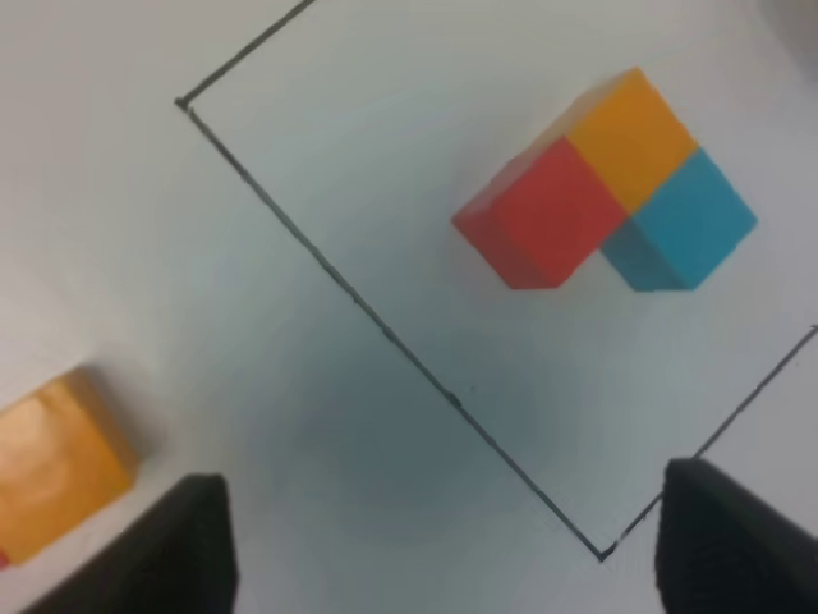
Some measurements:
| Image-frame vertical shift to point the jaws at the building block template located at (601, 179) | up |
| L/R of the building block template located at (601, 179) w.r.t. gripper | right |
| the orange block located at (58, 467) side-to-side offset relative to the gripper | left by 107 mm |
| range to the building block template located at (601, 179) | 272 mm |
